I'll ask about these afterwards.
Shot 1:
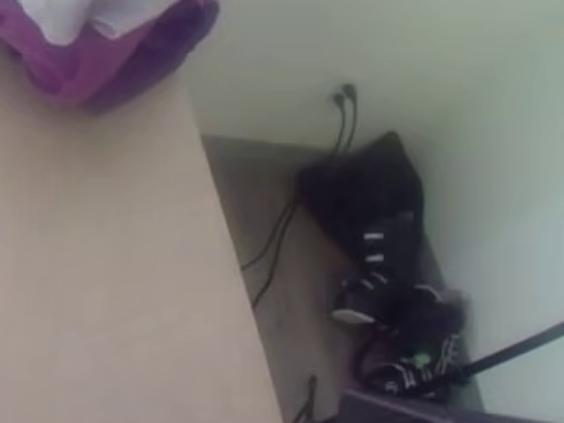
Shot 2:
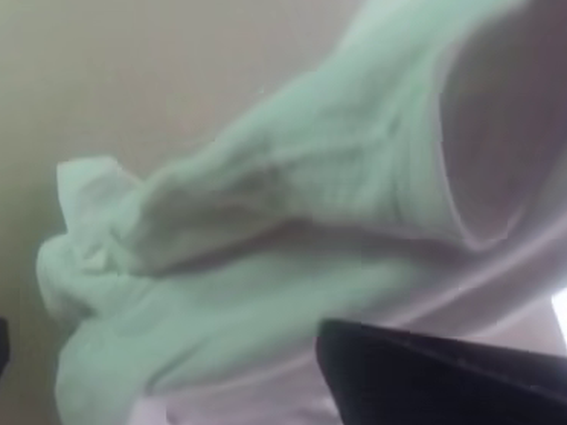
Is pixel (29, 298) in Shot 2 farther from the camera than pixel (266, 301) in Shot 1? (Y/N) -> N.
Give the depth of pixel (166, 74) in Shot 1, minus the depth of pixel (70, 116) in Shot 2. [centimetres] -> 8 centimetres.
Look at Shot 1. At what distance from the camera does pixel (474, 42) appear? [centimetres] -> 145 centimetres.
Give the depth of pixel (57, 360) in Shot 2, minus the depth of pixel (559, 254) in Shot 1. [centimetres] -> -125 centimetres.
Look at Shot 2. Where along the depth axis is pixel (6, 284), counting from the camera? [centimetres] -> 27 centimetres.
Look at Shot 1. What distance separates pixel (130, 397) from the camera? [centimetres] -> 29 centimetres.
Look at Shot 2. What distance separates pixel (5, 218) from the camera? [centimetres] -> 28 centimetres.
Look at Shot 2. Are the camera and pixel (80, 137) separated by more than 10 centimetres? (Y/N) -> Y.
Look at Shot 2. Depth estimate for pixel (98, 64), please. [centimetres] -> 35 centimetres.
